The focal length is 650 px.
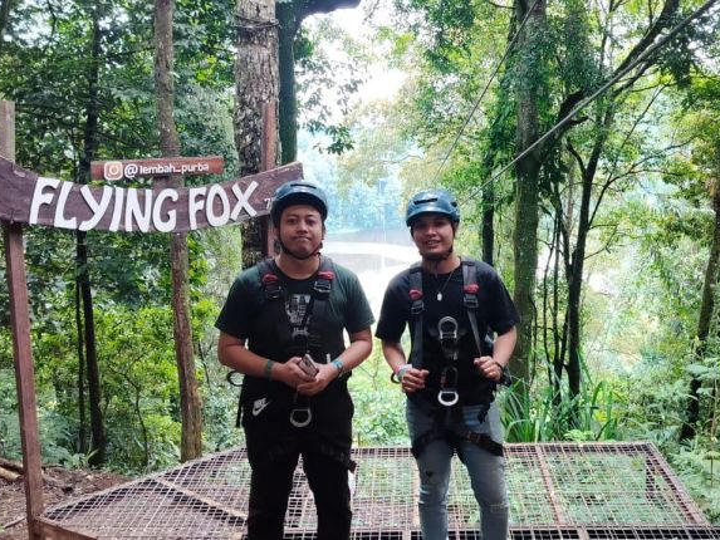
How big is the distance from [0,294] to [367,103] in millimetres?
8694

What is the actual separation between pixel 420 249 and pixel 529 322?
458cm

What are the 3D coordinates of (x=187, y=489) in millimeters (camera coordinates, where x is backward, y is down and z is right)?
(-3935, 1275, -982)

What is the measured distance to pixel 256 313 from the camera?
254 cm

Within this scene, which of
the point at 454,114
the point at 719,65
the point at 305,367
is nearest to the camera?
the point at 305,367

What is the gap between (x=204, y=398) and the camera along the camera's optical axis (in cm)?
921

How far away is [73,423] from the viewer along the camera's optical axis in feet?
29.8

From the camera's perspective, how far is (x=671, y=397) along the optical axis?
212 inches

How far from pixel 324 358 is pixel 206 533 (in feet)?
4.71

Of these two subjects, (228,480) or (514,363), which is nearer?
(228,480)

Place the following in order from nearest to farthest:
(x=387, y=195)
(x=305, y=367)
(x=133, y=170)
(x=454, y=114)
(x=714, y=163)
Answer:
(x=305, y=367) → (x=133, y=170) → (x=714, y=163) → (x=454, y=114) → (x=387, y=195)

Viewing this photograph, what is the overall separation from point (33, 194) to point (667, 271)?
705 cm

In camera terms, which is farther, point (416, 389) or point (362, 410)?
point (362, 410)

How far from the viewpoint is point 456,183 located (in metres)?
9.33

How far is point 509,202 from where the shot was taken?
781cm

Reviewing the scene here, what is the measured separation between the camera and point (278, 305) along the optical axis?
2.50 meters

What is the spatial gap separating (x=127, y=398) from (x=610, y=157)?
7425 mm

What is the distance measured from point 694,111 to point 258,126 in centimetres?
506

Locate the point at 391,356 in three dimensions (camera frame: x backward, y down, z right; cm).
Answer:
(-262, 35, 13)

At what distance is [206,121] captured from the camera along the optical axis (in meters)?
7.35

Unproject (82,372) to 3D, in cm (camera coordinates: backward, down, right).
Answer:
(-882, 131, -349)

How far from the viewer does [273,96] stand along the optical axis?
485 centimetres

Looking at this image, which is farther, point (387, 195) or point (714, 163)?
point (387, 195)
